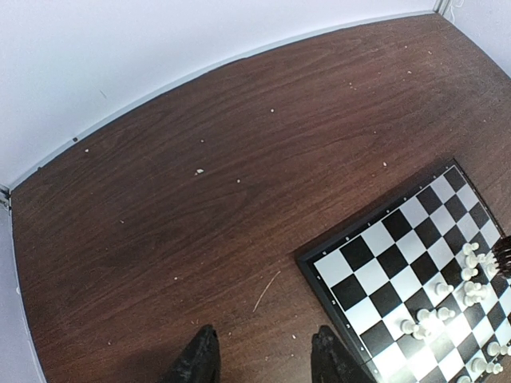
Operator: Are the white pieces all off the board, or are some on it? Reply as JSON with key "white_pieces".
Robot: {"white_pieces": "some on the board"}
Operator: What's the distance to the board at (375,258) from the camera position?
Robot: Roughly 28.2 centimetres.
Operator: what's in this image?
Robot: A wrist or gripper camera looks down at a dark brown wooden surface with a black and white checkered board holding white chess pieces at the lower right, and two dark gripper fingers at the bottom edge.
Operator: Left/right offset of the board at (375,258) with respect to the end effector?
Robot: Right: 12.5 centimetres.
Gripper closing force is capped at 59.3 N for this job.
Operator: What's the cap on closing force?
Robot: The closing force is capped at 59.3 N.
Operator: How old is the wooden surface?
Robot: The photo can't tell me how old it is.
